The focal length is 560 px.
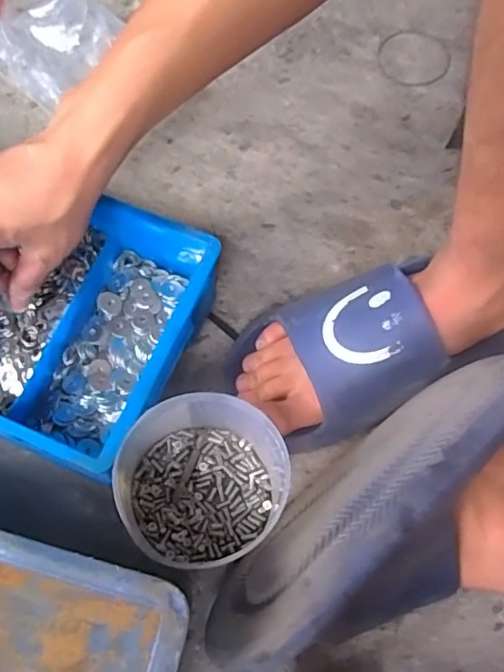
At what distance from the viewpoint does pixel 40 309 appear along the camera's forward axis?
0.442m

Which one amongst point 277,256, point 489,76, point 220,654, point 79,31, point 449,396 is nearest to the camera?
point 489,76

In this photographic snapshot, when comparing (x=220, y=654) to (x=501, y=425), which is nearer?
(x=220, y=654)

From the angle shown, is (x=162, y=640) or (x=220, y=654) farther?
(x=220, y=654)

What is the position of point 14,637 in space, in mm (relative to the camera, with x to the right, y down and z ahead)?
(-173, 220, 372)

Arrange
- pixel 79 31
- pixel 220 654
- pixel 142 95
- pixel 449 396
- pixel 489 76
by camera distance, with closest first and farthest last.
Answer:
pixel 489 76 < pixel 220 654 < pixel 142 95 < pixel 449 396 < pixel 79 31

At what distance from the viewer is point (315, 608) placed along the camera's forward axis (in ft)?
0.999

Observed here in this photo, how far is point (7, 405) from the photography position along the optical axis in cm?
41.3

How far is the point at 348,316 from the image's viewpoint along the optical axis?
0.429m

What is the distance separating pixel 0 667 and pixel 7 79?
55.4 centimetres

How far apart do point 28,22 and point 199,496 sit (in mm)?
498

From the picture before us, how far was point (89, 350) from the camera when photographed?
1.497 feet

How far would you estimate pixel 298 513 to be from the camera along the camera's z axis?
0.401 m

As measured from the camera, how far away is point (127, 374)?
45.1 centimetres

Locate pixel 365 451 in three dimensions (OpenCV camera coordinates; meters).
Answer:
(0.084, 0.086, 0.418)

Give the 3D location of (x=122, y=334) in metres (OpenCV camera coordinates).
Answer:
(-0.108, 0.000, 0.463)

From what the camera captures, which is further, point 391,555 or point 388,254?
point 388,254

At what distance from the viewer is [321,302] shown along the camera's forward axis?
0.450 metres

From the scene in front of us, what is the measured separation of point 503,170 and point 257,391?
226 mm

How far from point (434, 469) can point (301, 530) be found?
9.6cm

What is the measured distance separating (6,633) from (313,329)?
0.322 metres

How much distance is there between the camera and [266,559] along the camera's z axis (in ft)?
1.202

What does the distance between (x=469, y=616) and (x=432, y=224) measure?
0.342 metres
